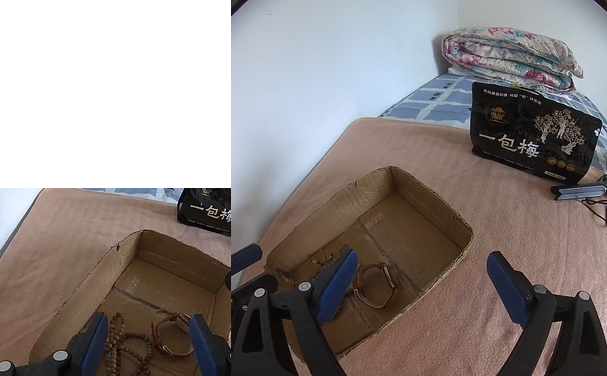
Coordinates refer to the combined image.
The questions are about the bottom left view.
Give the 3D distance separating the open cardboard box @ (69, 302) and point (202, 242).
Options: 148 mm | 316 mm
316 mm
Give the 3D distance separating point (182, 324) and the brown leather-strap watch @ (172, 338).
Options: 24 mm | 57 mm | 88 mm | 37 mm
24 mm
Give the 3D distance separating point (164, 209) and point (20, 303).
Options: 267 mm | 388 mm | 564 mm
388 mm
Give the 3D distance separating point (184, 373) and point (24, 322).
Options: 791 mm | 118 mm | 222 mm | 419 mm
222 mm
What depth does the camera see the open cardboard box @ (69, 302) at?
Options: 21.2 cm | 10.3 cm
21.2 cm
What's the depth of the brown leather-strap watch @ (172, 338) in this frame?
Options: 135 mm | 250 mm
250 mm
